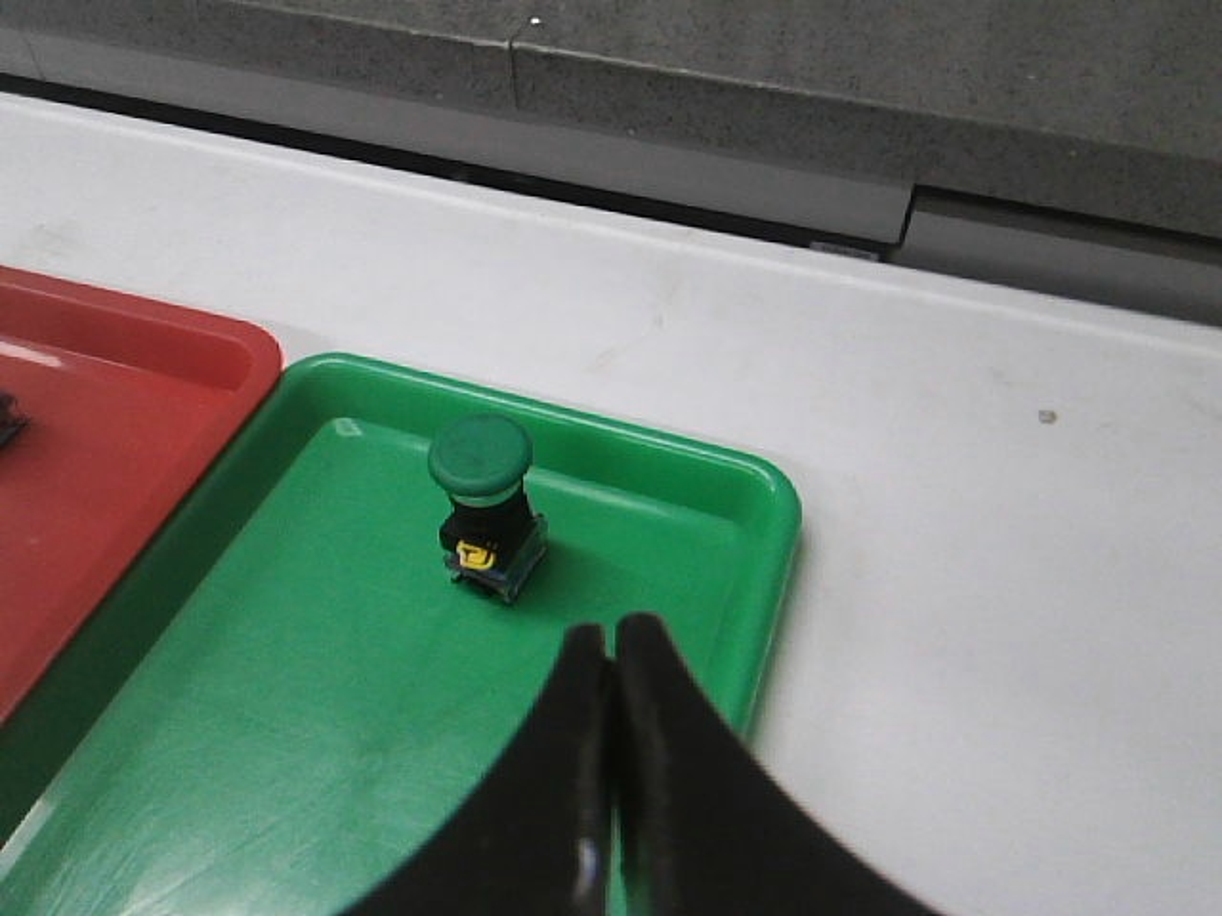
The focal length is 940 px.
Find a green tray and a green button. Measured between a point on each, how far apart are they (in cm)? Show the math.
Green tray: pixel (329, 691), depth ≈ 36.2 cm
Green button: pixel (482, 453), depth ≈ 34.1 cm
Difference in the image plane ≈ 11.0 cm
Depth difference = 36.2 − 34.1 = 2.1 cm
Distance = √(difference in the image plane² + depth difference²) = √(11.0² + 2.1²) = 11.2 cm
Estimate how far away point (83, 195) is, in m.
0.579
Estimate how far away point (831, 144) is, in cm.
48.8
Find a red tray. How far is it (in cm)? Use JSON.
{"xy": [134, 390], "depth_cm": 46.7}
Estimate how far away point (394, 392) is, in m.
0.445
